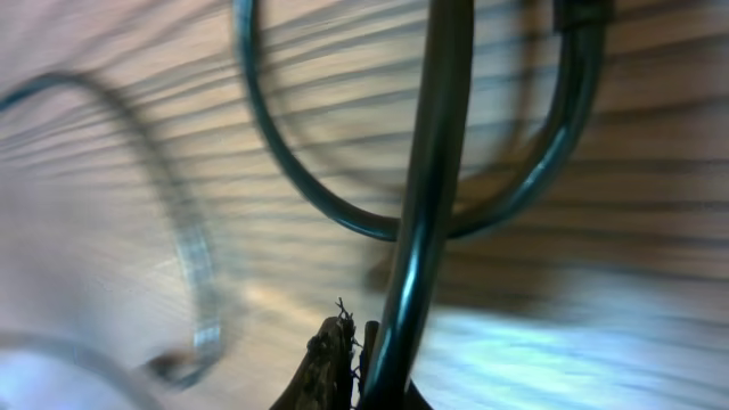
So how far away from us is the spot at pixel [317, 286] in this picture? 11.7 centimeters
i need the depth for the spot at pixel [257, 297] 13.4 centimeters
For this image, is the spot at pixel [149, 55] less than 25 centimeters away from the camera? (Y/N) Y
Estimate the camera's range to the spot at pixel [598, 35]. 6.2 centimeters
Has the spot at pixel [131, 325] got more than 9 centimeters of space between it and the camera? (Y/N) Y
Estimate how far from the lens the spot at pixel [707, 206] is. 6.3 centimeters
